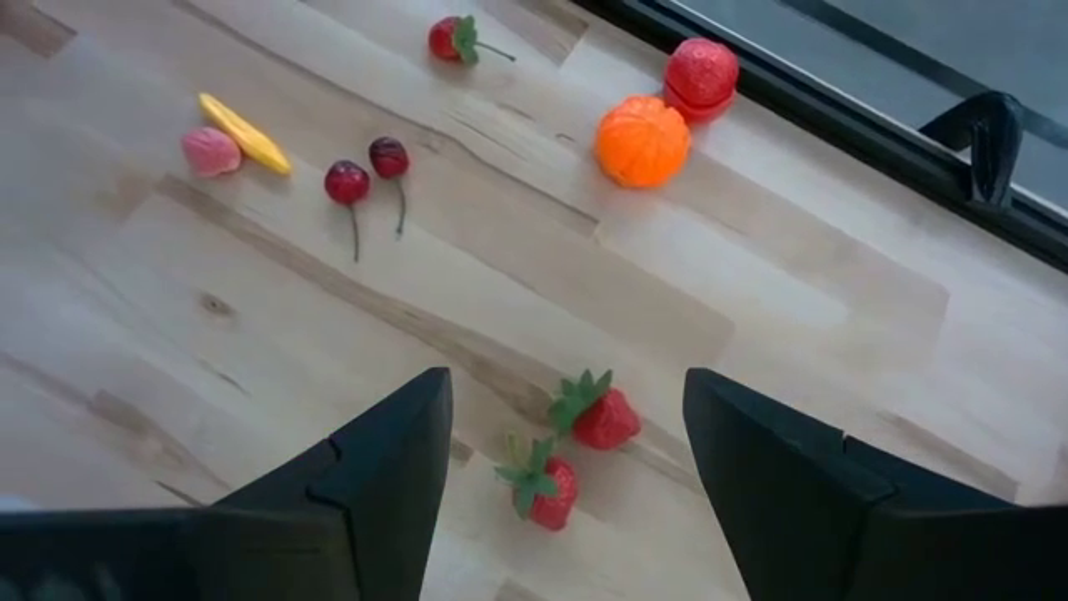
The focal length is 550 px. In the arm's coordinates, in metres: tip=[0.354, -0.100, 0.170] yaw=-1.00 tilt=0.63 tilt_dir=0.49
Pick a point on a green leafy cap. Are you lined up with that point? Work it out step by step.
Green leafy cap: at (579, 393)
Spot straight below the gripper: (531, 423)
Offset right in the image ~ 0.024 m
Offset up in the image ~ 0.015 m
Image right, in the arm's axes = (cos(yaw), sin(yaw)) = (cos(-1.00), sin(-1.00)) = (0.540, -0.841)
Image up, in the arm's axes = (-sin(yaw), cos(yaw)) = (0.841, 0.540)
Move = offset right * image right + offset up * image up = 0.024 * (0.540, -0.841) + 0.015 * (0.841, 0.540) = (0.026, -0.012) m
Goal = tip + move = (0.354, -0.100) + (0.026, -0.012) = (0.380, -0.112) m
Distance to move = sqrt(0.026**2 + (-0.012)**2) = 0.029 m
Lined up (within 0.02 m)? 0.029 >= 0.02, so no
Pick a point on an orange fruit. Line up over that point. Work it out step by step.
Orange fruit: at (643, 132)
Spot straight below the gripper: (531, 423)
Offset right in the image ~ 0.059 m
Offset up in the image ~ 0.152 m
Image right, in the arm's axes = (cos(yaw), sin(yaw)) = (cos(-1.00), sin(-1.00)) = (0.540, -0.841)
Image up, in the arm's axes = (-sin(yaw), cos(yaw)) = (0.841, 0.540)
Move = offset right * image right + offset up * image up = 0.059 * (0.540, -0.841) + 0.152 * (0.841, 0.540) = (0.160, 0.032) m
Goal = tip + move = (0.354, -0.100) + (0.160, 0.032) = (0.514, -0.068) m
Distance to move = sqrt(0.160**2 + 0.032**2) = 0.163 m
Lined up before the move (within 0.02 m)? 0.163 >= 0.02, so no
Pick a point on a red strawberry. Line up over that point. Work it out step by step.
Red strawberry: at (454, 42)
Spot straight below the gripper: (531, 423)
Offset right in the image ~ -0.047 m
Offset up in the image ~ 0.216 m
Image right, in the arm's axes = (cos(yaw), sin(yaw)) = (cos(-1.00), sin(-1.00)) = (0.540, -0.841)
Image up, in the arm's axes = (-sin(yaw), cos(yaw)) = (0.841, 0.540)
Move = offset right * image right + offset up * image up = -0.047 * (0.540, -0.841) + 0.216 * (0.841, 0.540) = (0.156, 0.156) m
Goal = tip + move = (0.354, -0.100) + (0.156, 0.156) = (0.510, 0.056) m
Distance to move = sqrt(0.156**2 + 0.156**2) = 0.221 m
Lined up before the move (within 0.02 m)? 0.221 >= 0.02, so no
